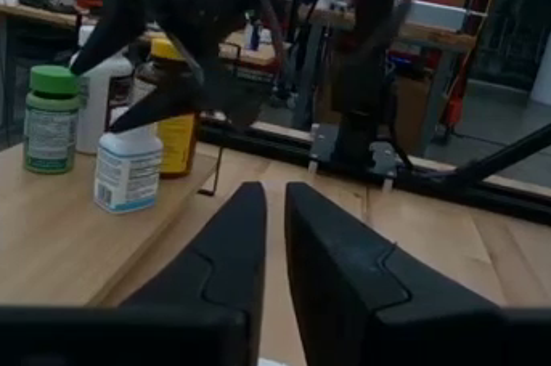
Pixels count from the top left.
From the camera's view, is it false that the small white bottle at (x=129, y=156) is to the right of the gripper? Yes
In photo terms, if a rope tied to the green bottle at (x=55, y=101) is pulled rightwards, does the green bottle at (x=55, y=101) move toward the centre or away from the centre? Toward the centre
For someone standing in front of the camera and facing it, is the green bottle at (x=55, y=101) to their left or right? Right
